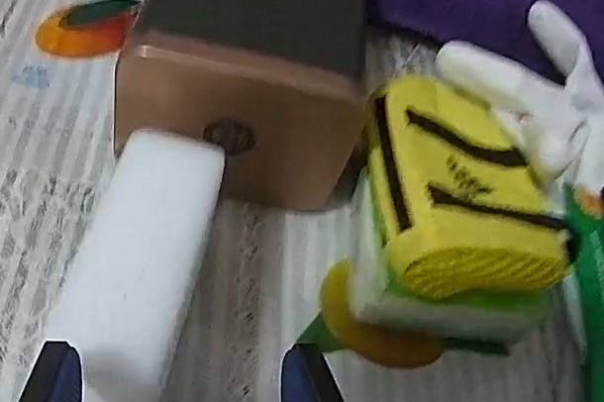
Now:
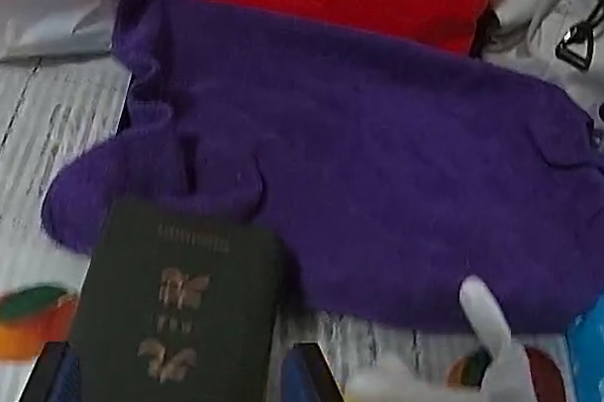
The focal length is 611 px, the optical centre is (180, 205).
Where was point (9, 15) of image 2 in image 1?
out of view
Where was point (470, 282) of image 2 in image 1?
[538, 5]
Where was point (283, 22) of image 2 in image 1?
out of view
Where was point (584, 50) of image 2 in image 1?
out of view
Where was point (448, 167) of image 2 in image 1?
out of view
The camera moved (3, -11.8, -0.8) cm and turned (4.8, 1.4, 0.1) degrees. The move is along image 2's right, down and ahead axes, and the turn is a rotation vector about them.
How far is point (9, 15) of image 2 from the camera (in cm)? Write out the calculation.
In image 1: out of view, so can't triangulate
Estimated depth ≈ 35.8 cm
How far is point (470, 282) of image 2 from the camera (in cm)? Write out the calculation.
In image 1: (538, 5)
Lens distortion: too large to triangulate
Estimated depth ≈ 27.6 cm
